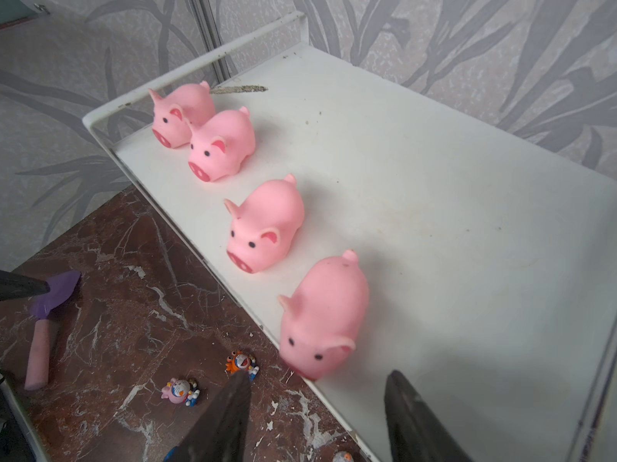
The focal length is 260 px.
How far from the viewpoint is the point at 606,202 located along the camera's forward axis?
144 mm

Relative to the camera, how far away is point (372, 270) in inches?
5.20

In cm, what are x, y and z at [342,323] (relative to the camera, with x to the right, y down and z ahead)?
(1.3, 3.2, 9.5)

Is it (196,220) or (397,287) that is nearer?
(397,287)

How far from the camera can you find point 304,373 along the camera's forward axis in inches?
3.84

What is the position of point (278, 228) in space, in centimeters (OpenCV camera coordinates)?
(-1.3, -0.1, 11.6)

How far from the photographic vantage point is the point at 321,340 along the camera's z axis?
0.092 m

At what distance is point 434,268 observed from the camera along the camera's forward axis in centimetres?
13.0

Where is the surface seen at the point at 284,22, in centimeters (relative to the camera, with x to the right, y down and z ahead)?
(-2.1, -17.6, 23.5)

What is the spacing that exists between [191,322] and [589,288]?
502 millimetres

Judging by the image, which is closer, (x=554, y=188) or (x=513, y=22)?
(x=554, y=188)

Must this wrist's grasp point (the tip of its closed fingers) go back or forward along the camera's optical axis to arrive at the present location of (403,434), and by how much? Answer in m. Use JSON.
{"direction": "back", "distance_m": 0.021}

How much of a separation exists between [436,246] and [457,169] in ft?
0.193

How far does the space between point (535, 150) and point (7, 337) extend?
787 millimetres

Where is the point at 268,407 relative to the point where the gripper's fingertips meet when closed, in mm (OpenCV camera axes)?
(-61, 198, 297)

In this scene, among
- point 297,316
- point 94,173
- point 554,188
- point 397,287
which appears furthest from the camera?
point 94,173

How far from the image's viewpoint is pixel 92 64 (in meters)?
0.552

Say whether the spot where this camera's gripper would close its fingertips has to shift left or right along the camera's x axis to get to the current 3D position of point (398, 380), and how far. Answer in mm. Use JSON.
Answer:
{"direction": "right", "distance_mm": 28}

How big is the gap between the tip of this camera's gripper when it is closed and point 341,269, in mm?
40

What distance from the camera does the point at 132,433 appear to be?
1.270ft

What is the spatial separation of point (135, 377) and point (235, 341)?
16.2 cm

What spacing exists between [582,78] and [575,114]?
4.5cm

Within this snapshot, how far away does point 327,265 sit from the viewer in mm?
108

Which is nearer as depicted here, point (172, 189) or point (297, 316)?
point (297, 316)

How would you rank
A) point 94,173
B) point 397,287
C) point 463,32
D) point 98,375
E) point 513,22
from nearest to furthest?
point 397,287, point 513,22, point 463,32, point 98,375, point 94,173

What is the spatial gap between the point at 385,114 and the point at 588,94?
0.345 meters

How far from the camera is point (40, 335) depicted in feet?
1.463
